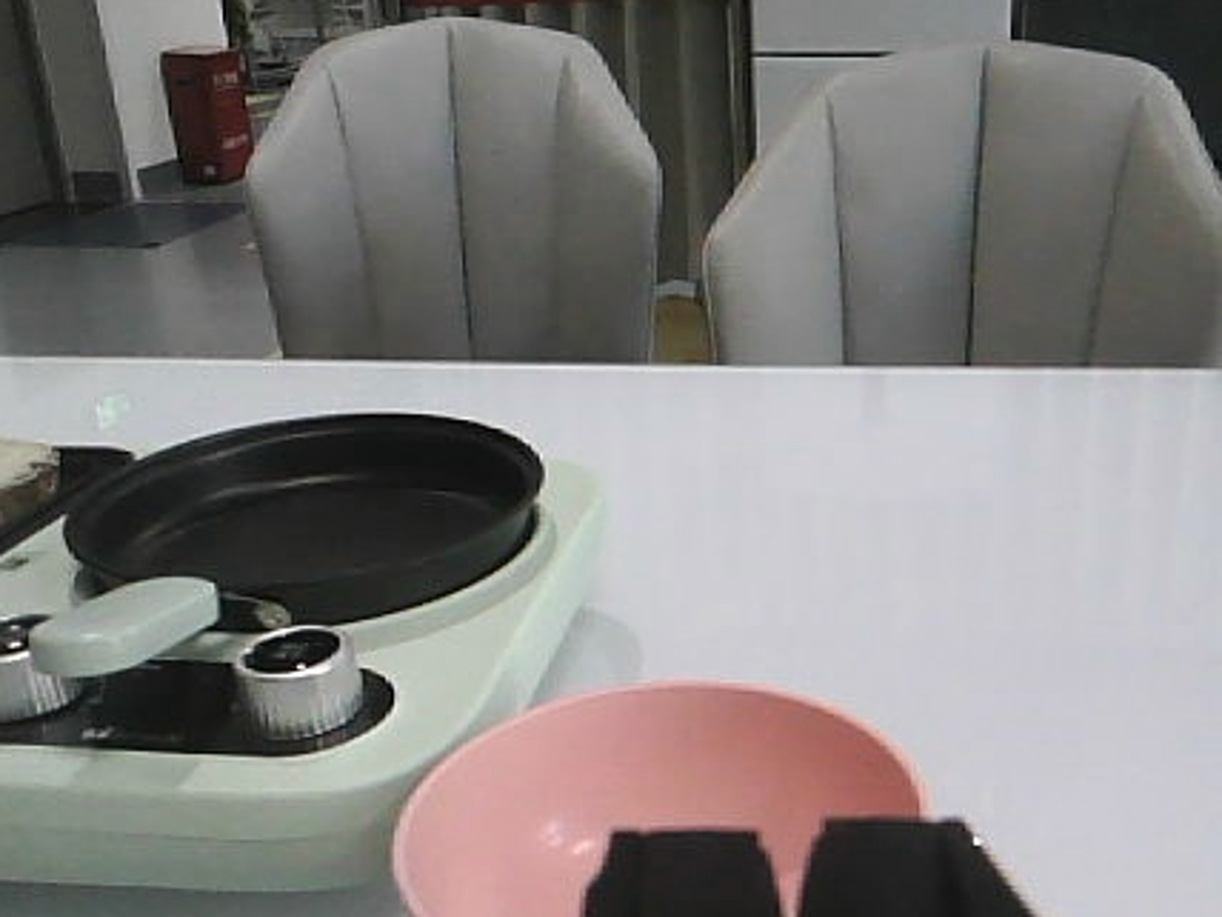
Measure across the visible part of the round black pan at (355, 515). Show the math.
Real size: about 16.3 cm
Opposite edges: (69, 518), (532, 518)
Size in the image = 532 - 69 = 463 px
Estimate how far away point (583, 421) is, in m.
0.818
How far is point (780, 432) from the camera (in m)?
0.795
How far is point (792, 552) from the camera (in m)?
0.641
